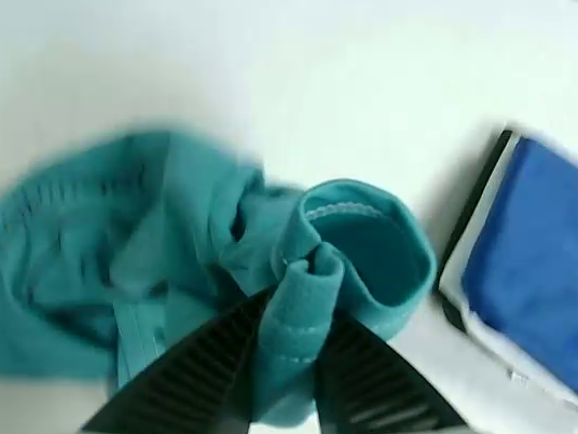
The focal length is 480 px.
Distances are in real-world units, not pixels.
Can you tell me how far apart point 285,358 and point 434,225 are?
242 mm

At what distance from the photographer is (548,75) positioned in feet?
1.169

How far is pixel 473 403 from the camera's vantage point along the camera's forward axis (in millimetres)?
309

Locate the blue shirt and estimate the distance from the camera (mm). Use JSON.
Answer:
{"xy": [575, 288], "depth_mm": 273}

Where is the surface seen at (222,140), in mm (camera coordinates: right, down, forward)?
(-44, -50, 327)

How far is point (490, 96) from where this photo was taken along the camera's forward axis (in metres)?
0.350

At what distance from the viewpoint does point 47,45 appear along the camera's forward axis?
330mm

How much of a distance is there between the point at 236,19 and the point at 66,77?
11.8 cm

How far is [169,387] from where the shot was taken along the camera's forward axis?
0.307 ft

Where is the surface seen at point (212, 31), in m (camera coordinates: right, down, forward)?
(-0.052, -0.126, 0.341)

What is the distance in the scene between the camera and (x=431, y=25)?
35.6 centimetres

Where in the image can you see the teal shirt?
[122, 266]

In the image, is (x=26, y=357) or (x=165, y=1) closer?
(x=26, y=357)

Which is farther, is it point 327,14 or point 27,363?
point 327,14

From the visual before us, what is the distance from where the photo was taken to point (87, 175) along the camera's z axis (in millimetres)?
285

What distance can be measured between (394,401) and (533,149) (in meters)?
0.261

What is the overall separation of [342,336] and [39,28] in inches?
12.57

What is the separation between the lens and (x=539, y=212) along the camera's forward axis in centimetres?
28.5
